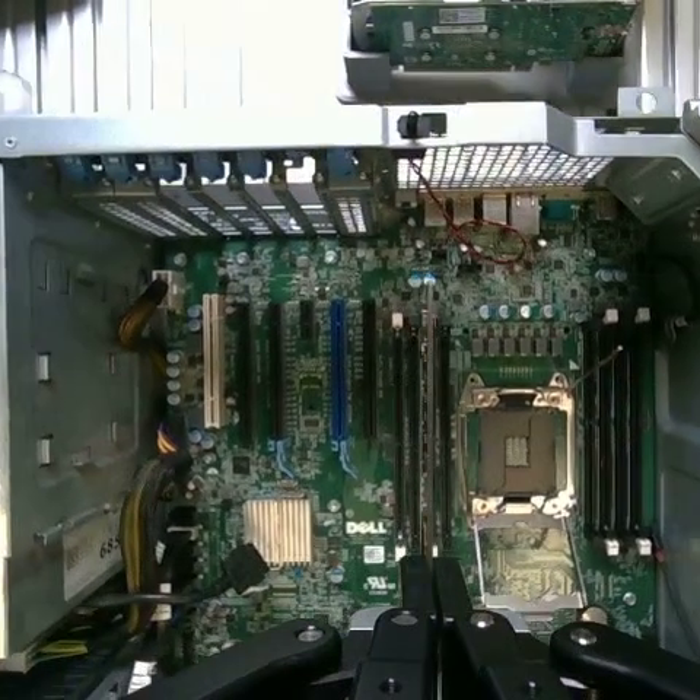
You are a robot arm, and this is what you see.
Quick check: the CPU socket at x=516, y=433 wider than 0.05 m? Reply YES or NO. YES.
